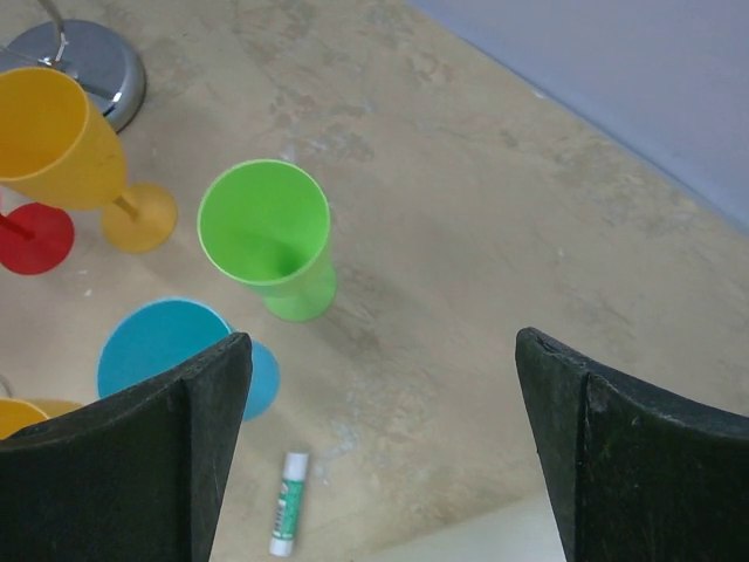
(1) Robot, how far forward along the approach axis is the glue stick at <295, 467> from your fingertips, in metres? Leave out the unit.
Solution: 0.044
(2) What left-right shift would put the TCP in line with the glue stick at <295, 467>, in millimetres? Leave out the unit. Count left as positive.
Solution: +73
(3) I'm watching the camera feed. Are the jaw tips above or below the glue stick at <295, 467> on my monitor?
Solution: above
